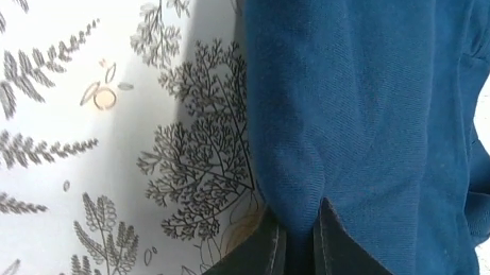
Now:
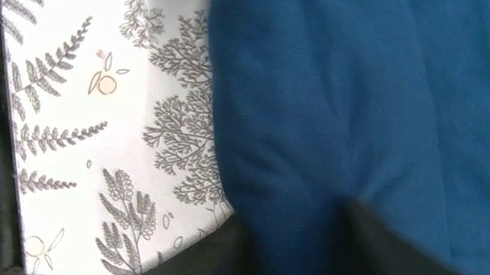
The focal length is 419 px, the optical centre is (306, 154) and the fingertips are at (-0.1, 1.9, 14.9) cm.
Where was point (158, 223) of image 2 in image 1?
[139, 258]
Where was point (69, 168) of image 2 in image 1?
[40, 188]
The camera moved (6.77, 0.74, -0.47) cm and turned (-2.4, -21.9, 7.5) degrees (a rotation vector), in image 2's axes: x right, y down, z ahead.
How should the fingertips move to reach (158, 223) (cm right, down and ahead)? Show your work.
In image 1: (139, 258)
Lens distortion: small
Corrected for the turn = (139, 258) rotated by (2.4, 21.9, -7.5) degrees = (320, 242)
Disparity in x = 320 - 158 = 162 px
Pixels from centre = 320 - 306 = 14 px
Depth = (focal length * move right - pixels from centre * move ahead) / disparity = (419 * 6.77 - 14 * (-0.47)) / 162 = (2836.63 - (-6.58)) / 162 = 2843.21 / 162 = 17.6 cm
Right of the camera = (x - centre x) * depth / focal length = (158 - 306) * 17.6 / 419 = -6.2 cm
Down from the camera = (y - centre y) * depth / focal length = (223 - 154) * 17.6 / 419 = 2.9 cm
From the fingertips = (right, down, depth) - fingertips = (-6.2, 2.9, 17.6) - (-0.1, 1.9, 14.9) = (-6.1, 1.0, 2.7) cm
Between the fingers? no
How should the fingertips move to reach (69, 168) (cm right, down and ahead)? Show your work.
In image 1: (40, 188)
Lens distortion: small
Corrected for the turn = (40, 188) rotated by (2.4, 21.9, -7.5) degrees = (233, 187)
Disparity in x = 233 - 69 = 164 px
Pixels from centre = 233 - 306 = -73 px
Depth = (focal length * move right - pixels from centre * move ahead) / disparity = (419 * 6.77 - (-73) * (-0.47)) / 164 = (2836.63 - 34.31) / 164 = 2802.32 / 164 = 17.1 cm
Right of the camera = (x - centre x) * depth / focal length = (69 - 306) * 17.1 / 419 = -9.7 cm
Down from the camera = (y - centre y) * depth / focal length = (168 - 154) * 17.1 / 419 = 0.6 cm
From the fingertips = (right, down, depth) - fingertips = (-9.7, 0.6, 17.1) - (-0.1, 1.9, 14.9) = (-9.6, -1.3, 2.2) cm
Between the fingers? no
